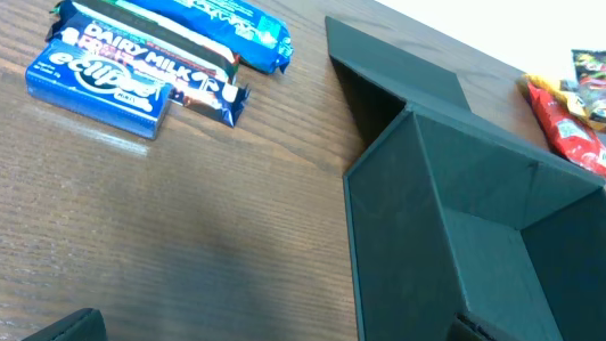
Q: How wide is the blue wrapper at <79, 80>, so I know how far to open the claw in centimetres?
A: 3.9 cm.
Q: Estimate the distance from the camera to the blue wrapper at <79, 80>. Report lengths in centimetres.
A: 22.1 cm.
